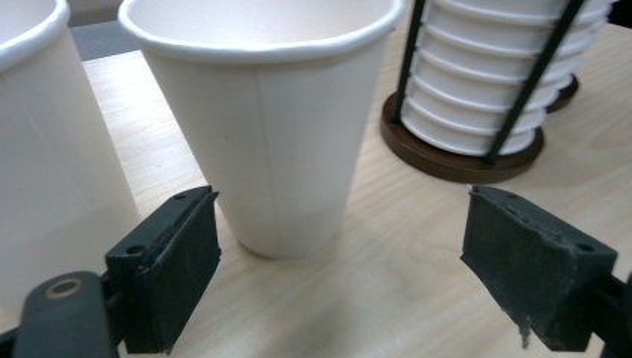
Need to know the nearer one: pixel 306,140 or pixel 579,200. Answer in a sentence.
Of pixel 306,140 and pixel 579,200, nearest the camera position is pixel 306,140.
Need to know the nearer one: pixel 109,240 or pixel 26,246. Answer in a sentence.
Of pixel 109,240 and pixel 26,246, nearest the camera position is pixel 26,246.
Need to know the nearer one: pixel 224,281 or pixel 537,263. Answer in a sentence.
Of pixel 224,281 and pixel 537,263, nearest the camera position is pixel 537,263.
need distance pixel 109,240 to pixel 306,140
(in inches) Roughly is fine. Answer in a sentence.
The distance separating pixel 109,240 and pixel 306,140 is roughly 4 inches.
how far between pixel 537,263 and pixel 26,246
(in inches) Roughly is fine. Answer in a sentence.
The vector from pixel 537,263 to pixel 26,246 has a length of 6 inches.
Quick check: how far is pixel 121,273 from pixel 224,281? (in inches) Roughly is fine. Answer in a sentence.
Taking depth into account, pixel 121,273 and pixel 224,281 are 4 inches apart.
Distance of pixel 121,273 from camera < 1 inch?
Nope.
